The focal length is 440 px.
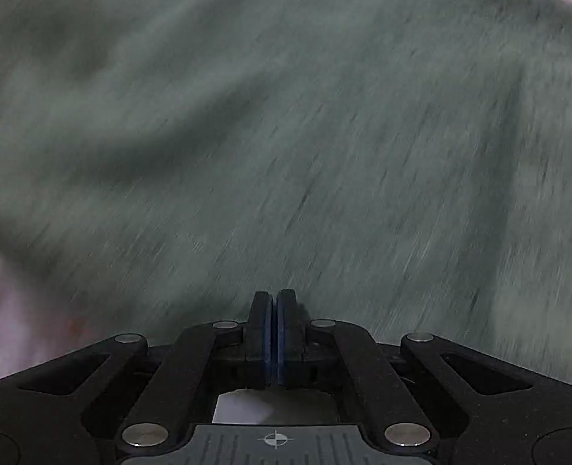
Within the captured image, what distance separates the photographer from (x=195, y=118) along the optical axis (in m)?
0.165

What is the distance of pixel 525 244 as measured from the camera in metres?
0.134

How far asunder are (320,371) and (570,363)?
0.086 metres

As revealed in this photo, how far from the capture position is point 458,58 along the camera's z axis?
0.155m

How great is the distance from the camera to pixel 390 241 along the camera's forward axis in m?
0.136

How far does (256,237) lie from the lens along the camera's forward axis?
14.5 centimetres

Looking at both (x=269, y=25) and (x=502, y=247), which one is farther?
(x=269, y=25)

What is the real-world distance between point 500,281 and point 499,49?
0.102 m

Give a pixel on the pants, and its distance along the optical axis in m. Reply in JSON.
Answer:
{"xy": [249, 102], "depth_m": 0.167}

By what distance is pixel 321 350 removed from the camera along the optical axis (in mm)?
96

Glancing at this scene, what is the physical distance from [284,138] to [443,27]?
0.085m

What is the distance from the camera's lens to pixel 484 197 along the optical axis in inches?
5.68

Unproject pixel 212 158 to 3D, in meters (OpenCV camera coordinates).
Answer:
(-0.027, -0.027, 0.161)

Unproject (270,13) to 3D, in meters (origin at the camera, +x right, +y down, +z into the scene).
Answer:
(-0.007, -0.100, 0.186)

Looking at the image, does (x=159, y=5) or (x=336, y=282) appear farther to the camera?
(x=159, y=5)

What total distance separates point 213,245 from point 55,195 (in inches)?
2.88

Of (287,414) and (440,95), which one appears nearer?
(287,414)

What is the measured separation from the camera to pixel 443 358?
0.082 meters
